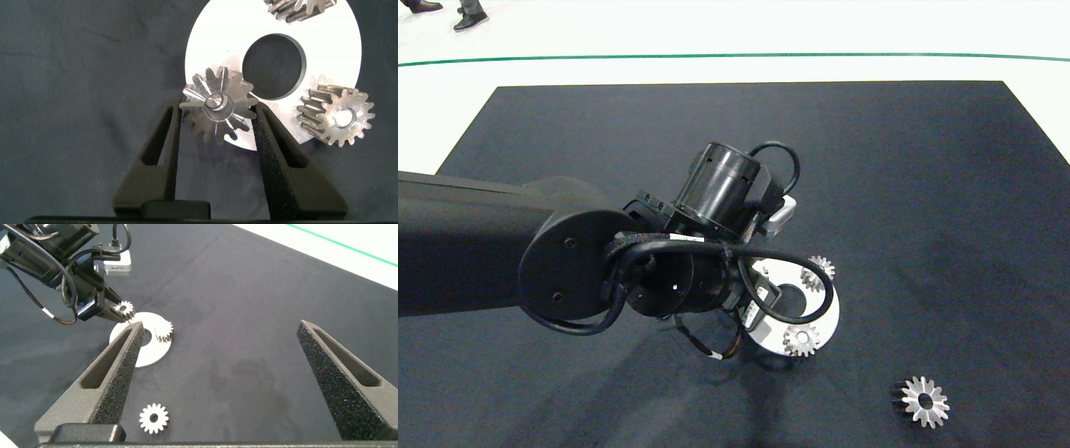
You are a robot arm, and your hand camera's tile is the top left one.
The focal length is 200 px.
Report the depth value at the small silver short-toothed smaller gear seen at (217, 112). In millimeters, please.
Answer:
112 millimeters
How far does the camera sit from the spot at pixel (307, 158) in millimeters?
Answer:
80 millimeters
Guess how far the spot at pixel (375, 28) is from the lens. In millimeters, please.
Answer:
164 millimeters
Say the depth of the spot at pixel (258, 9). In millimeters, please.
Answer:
148 millimeters
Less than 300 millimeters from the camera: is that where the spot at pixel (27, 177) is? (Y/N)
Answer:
Y
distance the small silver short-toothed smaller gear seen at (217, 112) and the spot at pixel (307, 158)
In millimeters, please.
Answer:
49 millimeters
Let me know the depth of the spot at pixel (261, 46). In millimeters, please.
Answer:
161 millimeters
